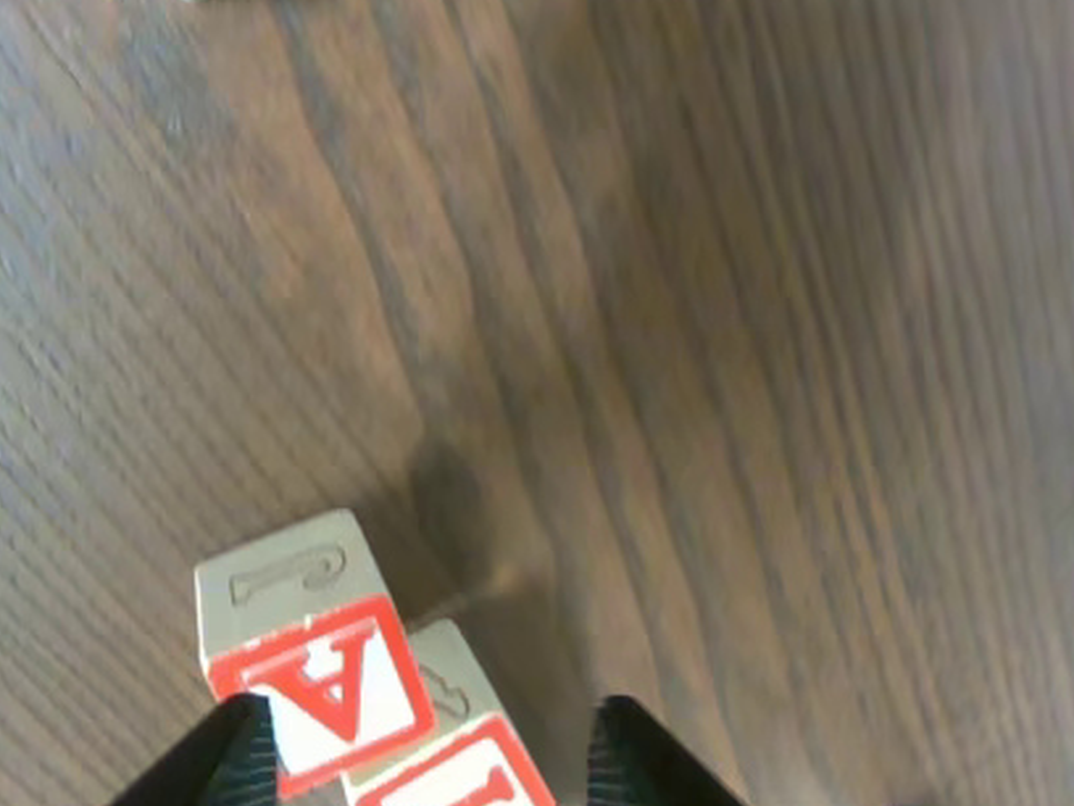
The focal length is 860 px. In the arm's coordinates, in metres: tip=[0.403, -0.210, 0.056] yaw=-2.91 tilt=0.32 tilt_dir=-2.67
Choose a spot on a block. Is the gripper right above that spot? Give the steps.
Block: pixel (298, 628)
Going straight down, the gripper lands at: (307, 495)
Offset right in the picture ~ -0.007 m
Offset up in the picture ~ -0.009 m
Picture right, in the arm's axes = (cos(yaw), sin(yaw)) = (cos(-2.91), sin(-2.91)) = (-0.973, -0.230)
Picture up, in the arm's axes = (-sin(yaw), cos(yaw)) = (0.230, -0.973)
Move = offset right * picture right + offset up * picture up = -0.007 * (-0.973, -0.230) + (-0.009) * (0.230, -0.973) = (0.005, 0.010) m
Goal = tip + move = (0.403, -0.210) + (0.005, 0.010) = (0.408, -0.200) m
Distance to move = sqrt(0.005**2 + 0.010**2) = 0.011 m
Lined up (within 0.02 m)? 0.011 < 0.02, so yes
